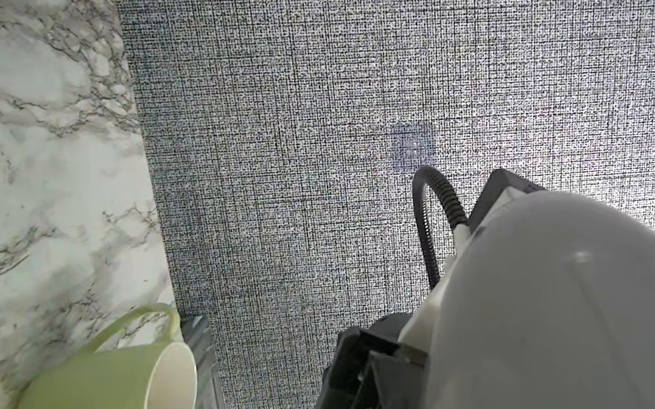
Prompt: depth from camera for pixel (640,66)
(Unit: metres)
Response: 0.504 metres, roughly.

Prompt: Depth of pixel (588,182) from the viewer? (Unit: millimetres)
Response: I'd estimate 556 millimetres.

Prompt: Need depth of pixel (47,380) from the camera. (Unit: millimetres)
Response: Estimated at 385 millimetres.

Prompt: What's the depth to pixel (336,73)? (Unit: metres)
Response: The depth is 0.574 metres.

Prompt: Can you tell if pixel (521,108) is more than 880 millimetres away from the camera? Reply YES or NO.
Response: NO

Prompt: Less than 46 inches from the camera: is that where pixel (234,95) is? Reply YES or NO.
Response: YES

